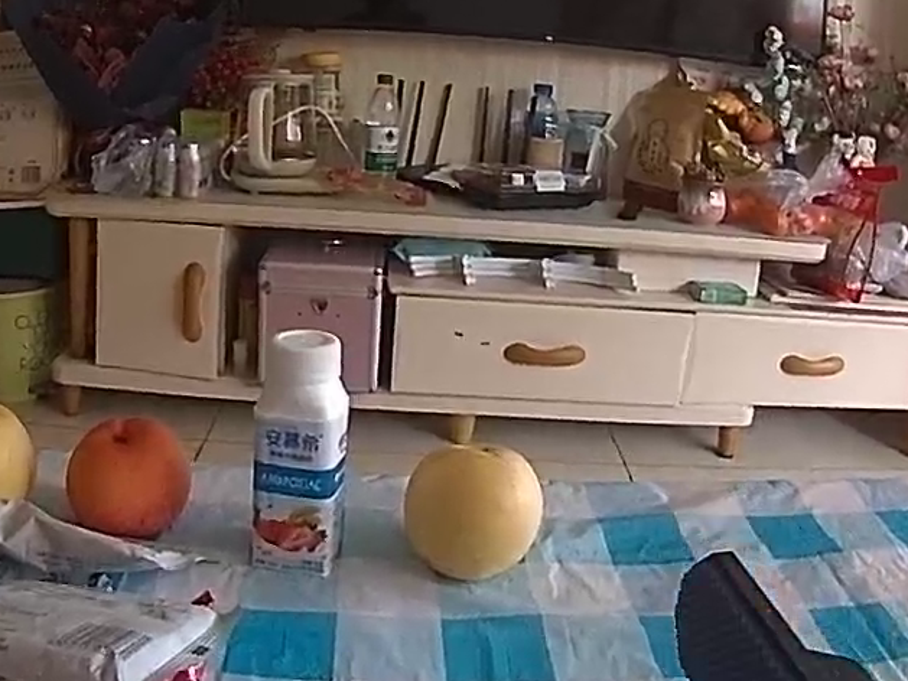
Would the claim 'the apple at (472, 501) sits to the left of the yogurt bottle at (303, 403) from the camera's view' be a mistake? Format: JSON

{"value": "yes"}

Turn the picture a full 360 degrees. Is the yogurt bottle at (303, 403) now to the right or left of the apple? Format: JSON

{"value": "left"}

